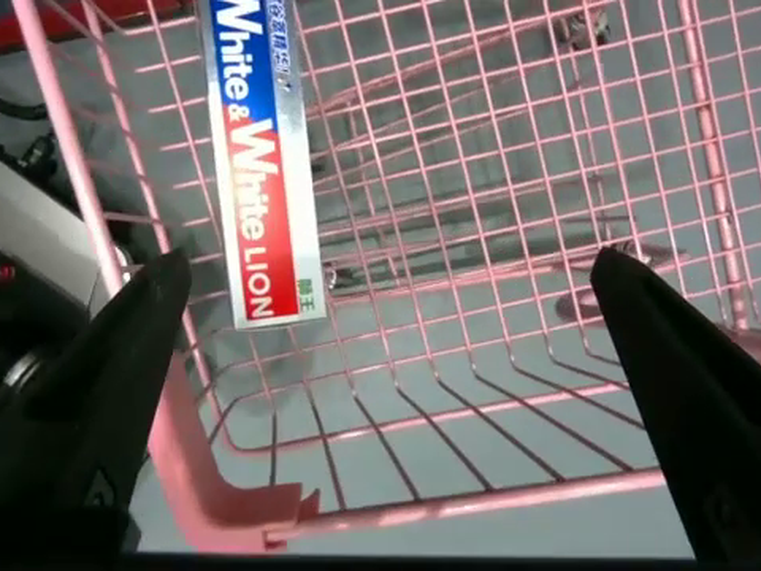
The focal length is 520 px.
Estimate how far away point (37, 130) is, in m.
0.854
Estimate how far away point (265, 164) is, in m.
0.264
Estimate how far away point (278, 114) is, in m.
0.265
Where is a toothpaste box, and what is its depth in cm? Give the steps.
Position in the image: (249, 40)
Edge pixels: (216, 165), (308, 155)
Span in the image = √((308 - 216)² + (165 - 155)²) = 93 px
True span ≈ 4.7 cm
Distance = focal length × true span / span in the image = 520 × 4.7 / 93 = 26.3 cm
